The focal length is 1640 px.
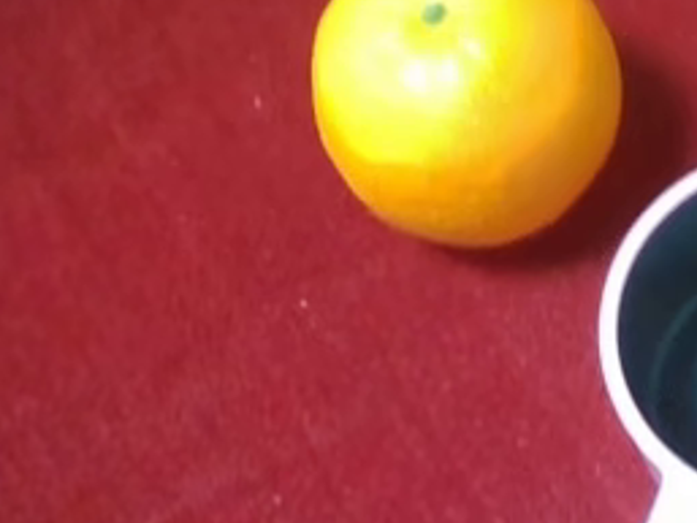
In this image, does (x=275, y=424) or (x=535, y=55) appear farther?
(x=275, y=424)

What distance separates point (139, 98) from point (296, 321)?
81 mm

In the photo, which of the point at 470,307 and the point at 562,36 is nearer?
the point at 562,36

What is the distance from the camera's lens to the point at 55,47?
46.8 cm

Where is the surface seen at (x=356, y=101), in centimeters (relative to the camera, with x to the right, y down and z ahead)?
(0.2, -3.6, 37.3)

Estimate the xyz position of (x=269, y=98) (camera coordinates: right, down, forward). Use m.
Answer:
(-0.021, -0.043, 0.447)

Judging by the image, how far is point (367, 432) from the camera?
1.321 feet

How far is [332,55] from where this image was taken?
379mm

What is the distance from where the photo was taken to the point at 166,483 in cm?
40.9

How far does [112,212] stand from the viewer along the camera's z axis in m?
0.443

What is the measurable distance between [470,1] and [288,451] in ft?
0.390

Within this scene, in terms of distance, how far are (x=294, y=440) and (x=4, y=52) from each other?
0.475ft

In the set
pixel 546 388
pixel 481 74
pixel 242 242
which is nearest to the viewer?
pixel 481 74

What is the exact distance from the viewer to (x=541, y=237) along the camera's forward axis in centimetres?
41.4

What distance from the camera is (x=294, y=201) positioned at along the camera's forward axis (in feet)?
1.420

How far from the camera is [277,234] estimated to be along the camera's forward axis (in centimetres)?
43.0

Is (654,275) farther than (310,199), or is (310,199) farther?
(310,199)

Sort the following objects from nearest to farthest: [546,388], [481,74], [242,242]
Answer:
[481,74] → [546,388] → [242,242]

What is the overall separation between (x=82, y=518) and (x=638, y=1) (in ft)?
0.640

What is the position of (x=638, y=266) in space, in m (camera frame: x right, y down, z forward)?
(0.063, 0.001, 0.357)

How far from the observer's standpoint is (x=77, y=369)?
0.427 metres

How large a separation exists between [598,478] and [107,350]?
0.130 m

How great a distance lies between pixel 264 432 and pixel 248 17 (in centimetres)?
12.0
